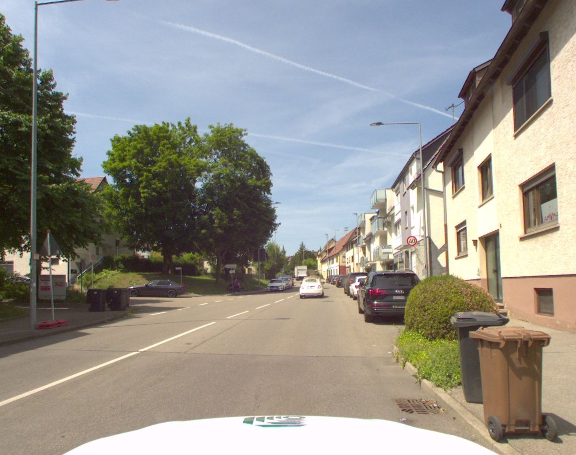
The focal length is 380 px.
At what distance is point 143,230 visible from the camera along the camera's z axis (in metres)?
37.2

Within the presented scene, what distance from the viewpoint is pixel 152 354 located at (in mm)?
7380

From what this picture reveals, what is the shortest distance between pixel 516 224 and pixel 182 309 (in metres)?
14.9

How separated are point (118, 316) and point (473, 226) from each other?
14.2 m

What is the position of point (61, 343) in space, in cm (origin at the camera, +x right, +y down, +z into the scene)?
(-544, 273, 866)

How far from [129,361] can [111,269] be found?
35.4 m

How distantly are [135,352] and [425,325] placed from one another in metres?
5.75

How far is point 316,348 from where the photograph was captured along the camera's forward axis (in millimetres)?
7874

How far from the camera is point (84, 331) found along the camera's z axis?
10764 mm

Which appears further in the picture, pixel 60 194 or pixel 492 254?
pixel 60 194

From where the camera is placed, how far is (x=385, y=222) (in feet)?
125

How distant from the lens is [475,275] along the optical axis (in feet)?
48.1

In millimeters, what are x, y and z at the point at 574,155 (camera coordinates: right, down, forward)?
(5586, -1345, 8036)

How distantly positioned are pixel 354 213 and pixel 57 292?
139 feet

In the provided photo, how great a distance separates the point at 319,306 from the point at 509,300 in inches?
364

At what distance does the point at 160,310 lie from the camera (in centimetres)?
1907

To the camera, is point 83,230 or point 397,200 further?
point 397,200

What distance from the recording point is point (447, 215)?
19070 millimetres

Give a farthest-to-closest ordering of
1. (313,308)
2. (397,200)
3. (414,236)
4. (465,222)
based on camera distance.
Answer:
1. (397,200)
2. (414,236)
3. (313,308)
4. (465,222)

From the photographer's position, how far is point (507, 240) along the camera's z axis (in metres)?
11.5

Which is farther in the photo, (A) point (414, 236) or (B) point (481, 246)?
(A) point (414, 236)

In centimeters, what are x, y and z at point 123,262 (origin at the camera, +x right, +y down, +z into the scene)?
(-1752, 367, 3967)

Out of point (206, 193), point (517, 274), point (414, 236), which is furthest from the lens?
point (206, 193)
